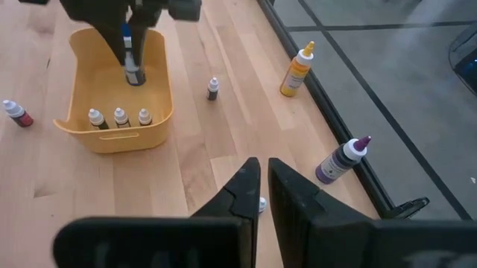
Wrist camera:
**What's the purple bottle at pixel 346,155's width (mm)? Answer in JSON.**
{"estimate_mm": 32}

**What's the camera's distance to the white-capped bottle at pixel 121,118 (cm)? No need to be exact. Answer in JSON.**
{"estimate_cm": 35}

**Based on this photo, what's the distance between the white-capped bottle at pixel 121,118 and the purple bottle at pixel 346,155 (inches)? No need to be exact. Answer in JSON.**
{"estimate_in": 13}

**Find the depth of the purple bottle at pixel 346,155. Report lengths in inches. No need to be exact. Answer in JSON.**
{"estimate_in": 13}

